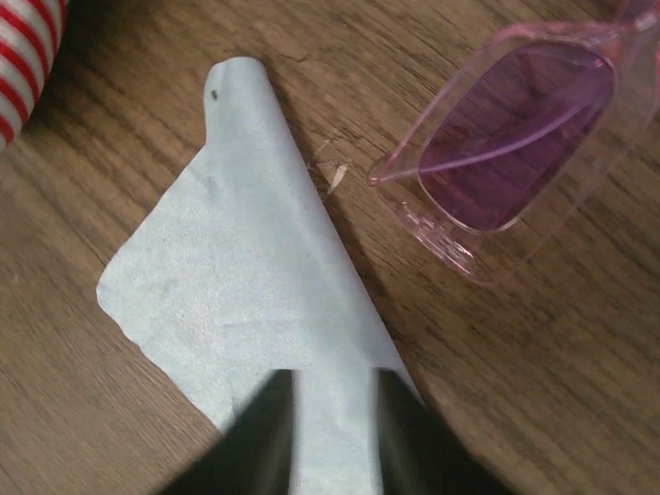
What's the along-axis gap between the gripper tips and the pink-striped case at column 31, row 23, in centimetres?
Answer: about 5.2 cm
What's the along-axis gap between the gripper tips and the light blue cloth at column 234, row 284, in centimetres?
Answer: about 5.1 cm
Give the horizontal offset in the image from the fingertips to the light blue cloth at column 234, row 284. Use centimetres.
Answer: left by 3.5 cm
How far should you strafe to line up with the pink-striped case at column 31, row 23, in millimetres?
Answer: left by 84 mm
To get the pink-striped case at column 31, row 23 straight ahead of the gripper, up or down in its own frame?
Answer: up
